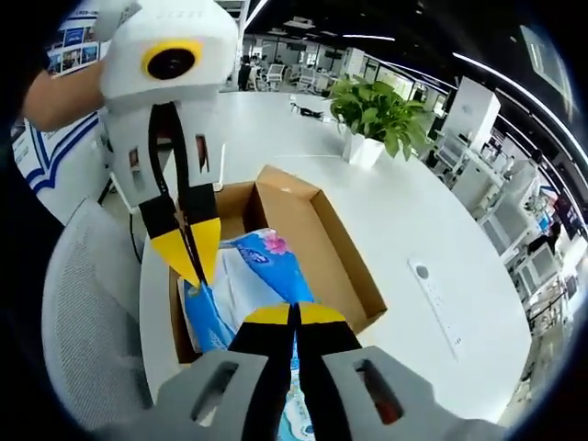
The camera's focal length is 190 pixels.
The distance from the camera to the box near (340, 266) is 353 millimeters.
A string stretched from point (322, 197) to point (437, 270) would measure 366 millimeters.
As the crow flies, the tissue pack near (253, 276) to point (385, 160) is 821 millimeters.
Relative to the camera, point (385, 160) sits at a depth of 771 millimeters.
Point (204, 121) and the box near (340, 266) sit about 328 millimeters from each other.
